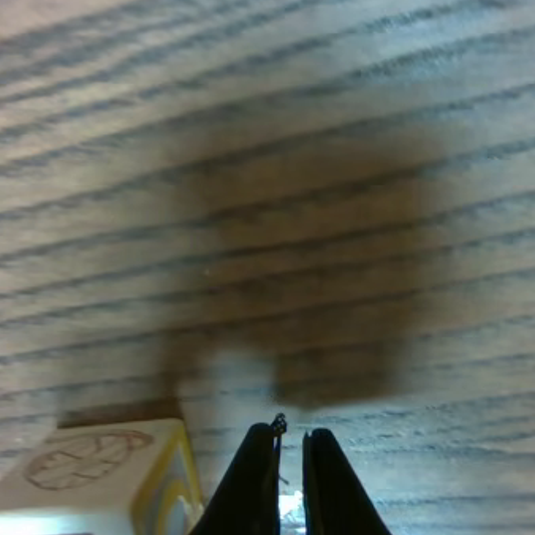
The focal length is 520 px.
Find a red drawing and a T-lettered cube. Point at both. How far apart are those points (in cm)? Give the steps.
Red drawing: pixel (86, 456), depth ~ 10.2 cm
T-lettered cube: pixel (100, 494), depth ~ 8.9 cm
Difference in the image plane ~ 0.8 cm
Depth difference = 10.2 - 8.9 = 1.3 cm
Total distance = sqrt(difference in the image plane**2 + depth difference**2) = sqrt(0.8**2 + 1.3**2) = 1.5 cm
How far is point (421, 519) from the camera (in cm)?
11.3
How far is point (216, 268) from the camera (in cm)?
10.4
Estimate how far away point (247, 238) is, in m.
0.102
